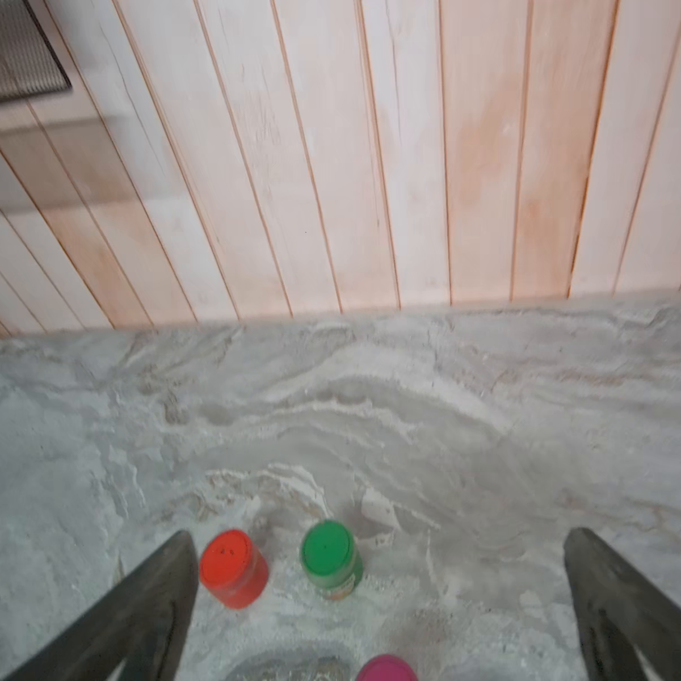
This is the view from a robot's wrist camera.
What's the actual width across the red cup seen at column 231, row 561? Report lengths in cm. A rough figure will do. Answer: 4
open gripper how much for the green jar? Report lengths in cm. A rough figure will do. Answer: 3
dist the red cup seen at column 231, row 561 to the green jar seen at column 330, row 551? Report lengths in cm. A rough figure will do. Answer: 6
